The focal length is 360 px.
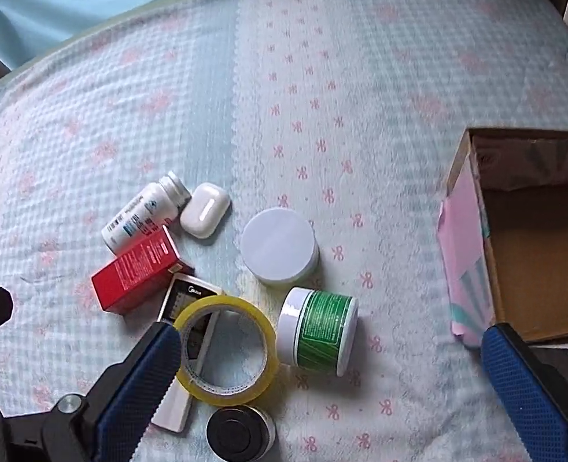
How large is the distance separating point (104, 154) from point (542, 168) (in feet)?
1.77

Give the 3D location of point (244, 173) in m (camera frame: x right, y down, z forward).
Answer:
(-0.045, -0.063, 0.396)

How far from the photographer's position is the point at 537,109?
0.35 m

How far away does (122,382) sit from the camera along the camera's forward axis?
8.3 cm

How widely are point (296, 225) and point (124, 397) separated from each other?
0.25 metres

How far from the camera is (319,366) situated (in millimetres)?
268

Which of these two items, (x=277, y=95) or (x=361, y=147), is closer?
(x=361, y=147)

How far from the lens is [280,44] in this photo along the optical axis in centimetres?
46.3

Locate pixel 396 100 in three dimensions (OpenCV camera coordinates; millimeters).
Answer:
(132, -157, 392)

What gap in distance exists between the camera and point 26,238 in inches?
16.97

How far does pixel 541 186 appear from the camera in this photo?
1.024 feet

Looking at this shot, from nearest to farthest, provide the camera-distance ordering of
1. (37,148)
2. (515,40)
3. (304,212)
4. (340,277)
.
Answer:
(340,277) → (304,212) → (515,40) → (37,148)

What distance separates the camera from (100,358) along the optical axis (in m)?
0.35

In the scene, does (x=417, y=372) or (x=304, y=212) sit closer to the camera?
(x=417, y=372)

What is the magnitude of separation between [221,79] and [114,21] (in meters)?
0.36

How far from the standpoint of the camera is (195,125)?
0.43 m

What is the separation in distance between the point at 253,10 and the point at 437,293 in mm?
508

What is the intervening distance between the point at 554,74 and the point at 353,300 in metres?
0.45

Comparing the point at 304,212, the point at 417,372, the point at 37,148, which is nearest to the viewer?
the point at 417,372

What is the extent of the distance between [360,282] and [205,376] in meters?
0.18

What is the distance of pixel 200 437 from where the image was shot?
0.30 metres

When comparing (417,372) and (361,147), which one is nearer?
(417,372)

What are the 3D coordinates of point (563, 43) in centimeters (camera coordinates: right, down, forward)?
(44.1, -30.9, 38.3)
